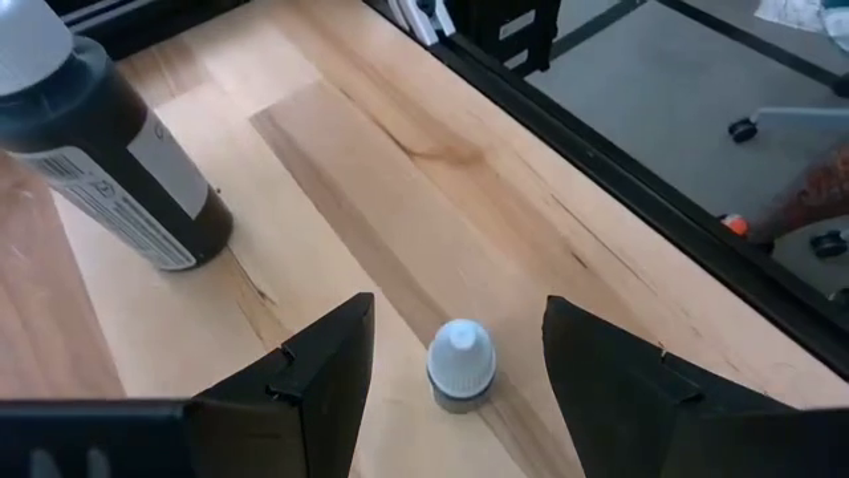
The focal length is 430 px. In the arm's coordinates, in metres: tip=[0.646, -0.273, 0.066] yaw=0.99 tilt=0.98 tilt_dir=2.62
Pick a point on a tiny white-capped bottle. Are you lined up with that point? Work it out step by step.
Tiny white-capped bottle: pixel (460, 361)
Where the gripper would land if it went straight down: (467, 318)
Error right in the picture ≈ -0.002 m
Error up in the picture ≈ -0.011 m
Picture right, in the arm's axes = (cos(yaw), sin(yaw)) = (cos(0.99), sin(0.99)) = (0.549, 0.836)
Picture up, in the arm's axes = (-sin(yaw), cos(yaw)) = (-0.836, 0.549)
Move = error right × picture right + error up × picture up = -0.002 × (0.549, 0.836) + (-0.011) × (-0.836, 0.549) = (0.008, -0.008) m
Goal = tip + move = (0.646, -0.273) + (0.008, -0.008) = (0.654, -0.281) m
Distance to move = √(0.008² + (-0.008)²) = 0.011 m
Lined up (within 0.02 m)? 0.011 < 0.02, so yes
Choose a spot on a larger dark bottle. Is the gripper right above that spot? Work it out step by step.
Larger dark bottle: pixel (100, 148)
Where the gripper would land if it went straight down: (467, 318)
Error right in the picture ≈ -0.094 m
Error up in the picture ≈ 0.038 m
Picture right, in the arm's axes = (cos(yaw), sin(yaw)) = (cos(0.99), sin(0.99)) = (0.549, 0.836)
Picture up, in the arm's axes = (-sin(yaw), cos(yaw)) = (-0.836, 0.549)
Move = error right × picture right + error up × picture up = -0.094 × (0.549, 0.836) + 0.038 × (-0.836, 0.549) = (-0.083, -0.058) m
Goal = tip + move = (0.646, -0.273) + (-0.083, -0.058) = (0.563, -0.331) m
Distance to move = √((-0.083)² + (-0.058)²) = 0.101 m
Lined up (within 0.02 m)? 0.101 ≥ 0.02, so no
